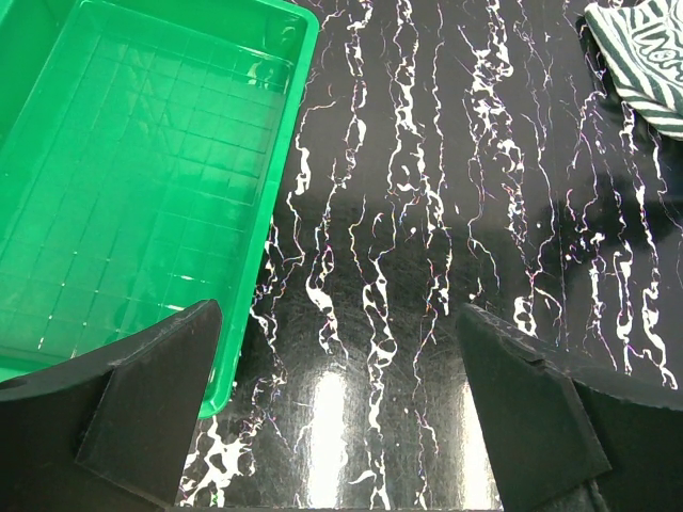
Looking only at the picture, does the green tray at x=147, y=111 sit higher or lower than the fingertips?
higher

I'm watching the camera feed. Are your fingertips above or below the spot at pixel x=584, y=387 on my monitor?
above

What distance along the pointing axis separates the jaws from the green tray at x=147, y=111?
about 11.0 in

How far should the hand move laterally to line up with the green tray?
left by 7.3 in

